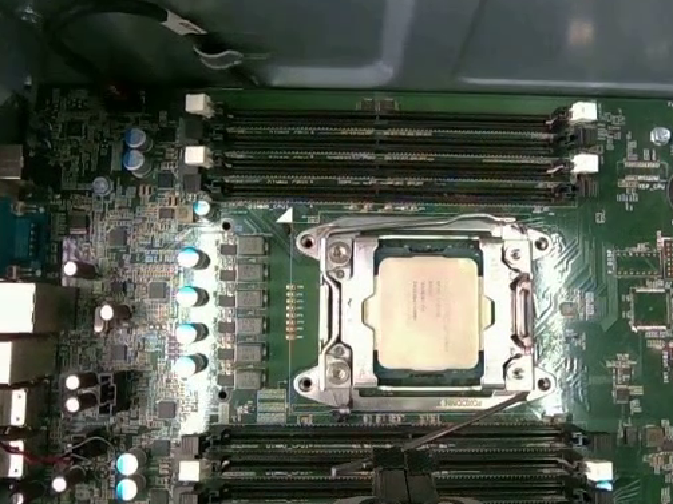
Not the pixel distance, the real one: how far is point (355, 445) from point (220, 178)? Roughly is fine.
11 cm or so.

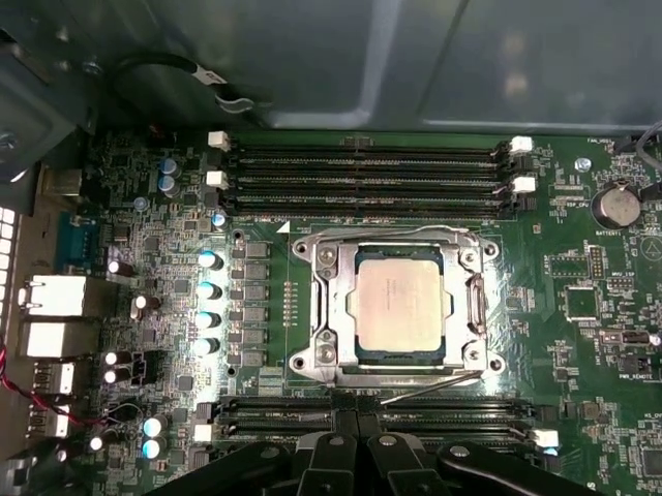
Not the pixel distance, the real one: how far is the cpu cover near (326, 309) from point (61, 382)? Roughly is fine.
12 cm or so.

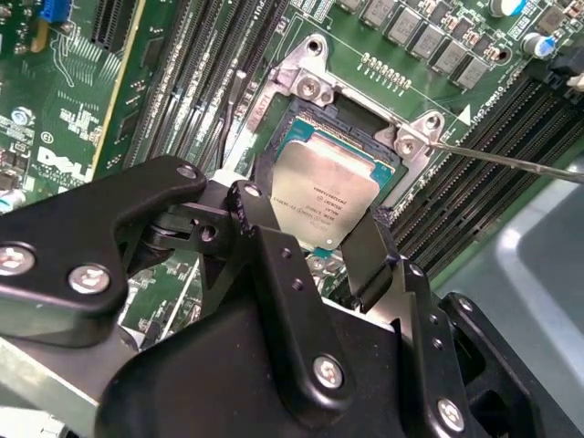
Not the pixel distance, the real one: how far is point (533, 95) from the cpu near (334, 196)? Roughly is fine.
9 cm or so.

